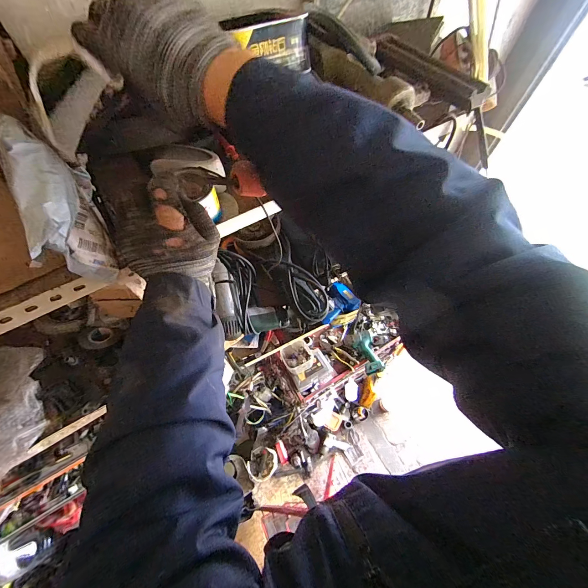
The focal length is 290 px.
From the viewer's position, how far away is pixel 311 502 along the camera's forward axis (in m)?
0.432

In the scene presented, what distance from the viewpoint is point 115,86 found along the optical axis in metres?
0.222

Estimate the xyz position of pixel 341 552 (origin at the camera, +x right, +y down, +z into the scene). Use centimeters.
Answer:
(3.4, 18.6, 20.7)

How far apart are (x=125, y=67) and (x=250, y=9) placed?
281mm

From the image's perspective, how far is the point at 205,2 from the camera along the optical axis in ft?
1.175

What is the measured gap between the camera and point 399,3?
0.469 m

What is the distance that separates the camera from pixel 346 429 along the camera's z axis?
2214 mm

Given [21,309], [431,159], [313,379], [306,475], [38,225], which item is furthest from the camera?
[306,475]

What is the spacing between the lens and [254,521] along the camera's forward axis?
1.914 metres

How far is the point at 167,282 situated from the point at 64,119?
0.176 m

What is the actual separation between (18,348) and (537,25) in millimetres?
1339

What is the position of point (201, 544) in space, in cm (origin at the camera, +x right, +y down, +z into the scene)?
(-6.2, 16.8, 19.3)

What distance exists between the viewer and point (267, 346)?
92.6cm

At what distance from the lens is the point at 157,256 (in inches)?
11.10

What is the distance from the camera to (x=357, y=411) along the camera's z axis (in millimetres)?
2236

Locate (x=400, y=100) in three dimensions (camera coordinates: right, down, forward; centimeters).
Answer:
(12.6, -23.0, 34.0)

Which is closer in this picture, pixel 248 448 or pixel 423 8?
pixel 423 8

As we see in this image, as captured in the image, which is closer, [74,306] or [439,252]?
[439,252]

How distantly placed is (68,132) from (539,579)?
1.693 feet

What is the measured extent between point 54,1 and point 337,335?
49.82 inches

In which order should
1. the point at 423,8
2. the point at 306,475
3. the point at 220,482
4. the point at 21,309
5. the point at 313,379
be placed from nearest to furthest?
1. the point at 220,482
2. the point at 21,309
3. the point at 423,8
4. the point at 313,379
5. the point at 306,475

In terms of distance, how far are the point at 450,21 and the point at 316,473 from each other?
2387mm

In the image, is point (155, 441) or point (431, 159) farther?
point (155, 441)
